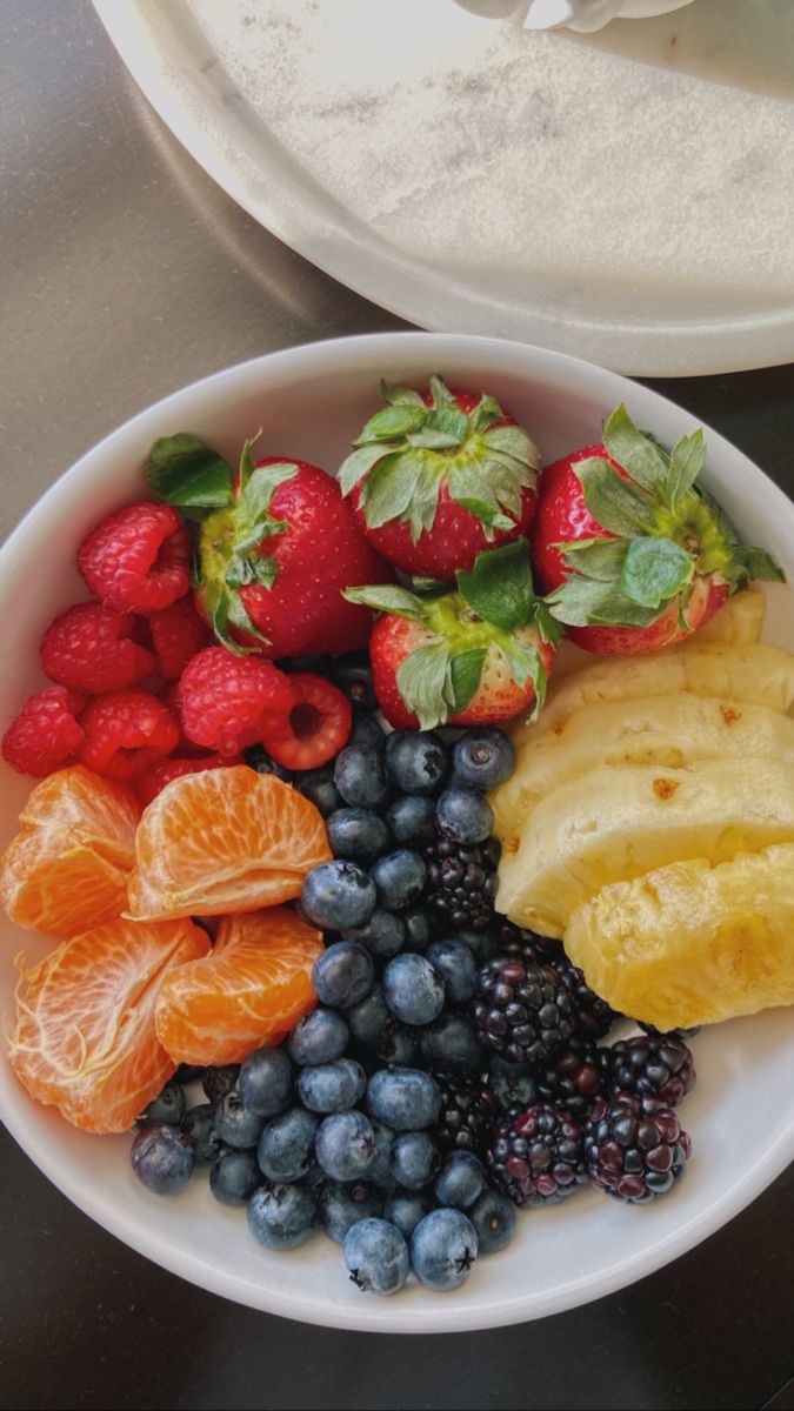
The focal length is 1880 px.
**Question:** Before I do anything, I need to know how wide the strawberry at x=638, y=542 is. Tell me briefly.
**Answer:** Best guess: 3.7 centimeters.

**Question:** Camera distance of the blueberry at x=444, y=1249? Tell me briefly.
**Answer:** Somewhere near 33.5 centimeters.

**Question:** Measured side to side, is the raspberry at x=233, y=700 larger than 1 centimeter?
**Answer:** Yes.

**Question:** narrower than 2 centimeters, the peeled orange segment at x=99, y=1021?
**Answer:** No.

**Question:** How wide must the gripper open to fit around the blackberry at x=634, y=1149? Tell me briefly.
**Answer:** 1.9 centimeters or so.

